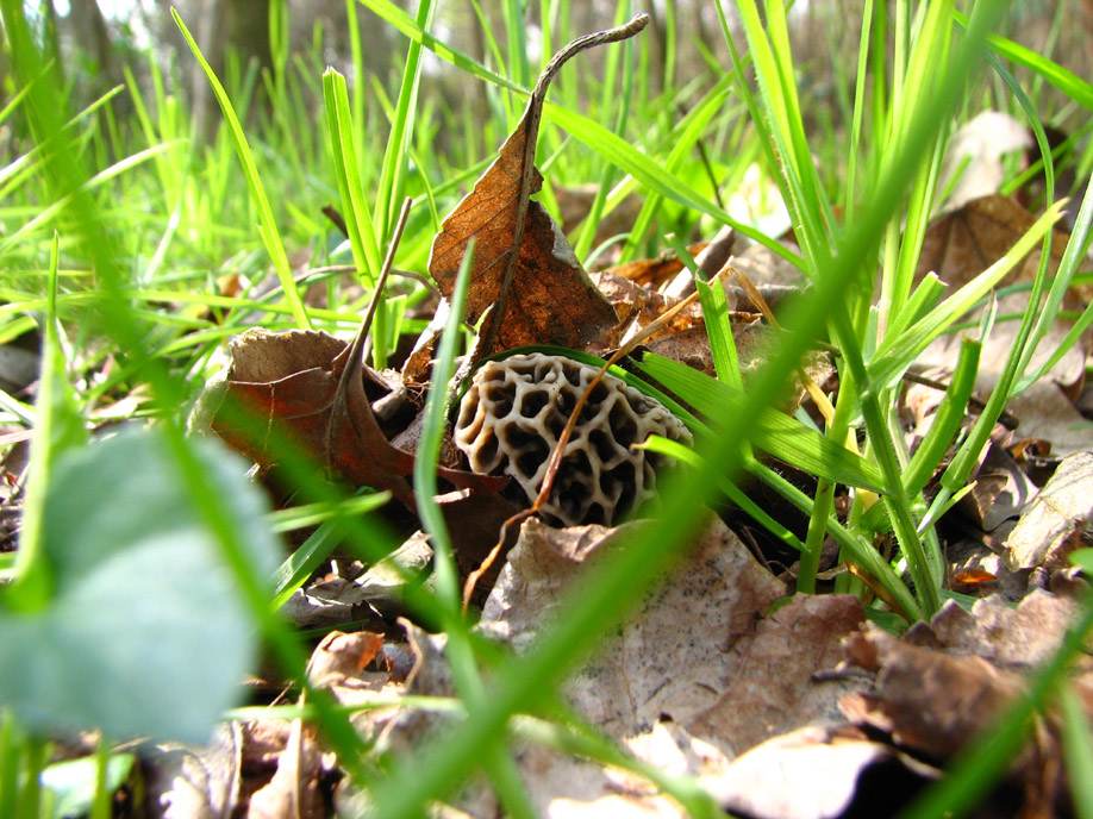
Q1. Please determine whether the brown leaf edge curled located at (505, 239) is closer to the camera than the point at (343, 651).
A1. No

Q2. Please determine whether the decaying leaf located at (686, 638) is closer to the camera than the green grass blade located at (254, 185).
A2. Yes

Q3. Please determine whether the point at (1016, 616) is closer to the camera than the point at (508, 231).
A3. Yes

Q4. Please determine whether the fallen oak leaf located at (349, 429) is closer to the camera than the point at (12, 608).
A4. No

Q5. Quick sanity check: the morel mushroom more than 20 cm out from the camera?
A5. No

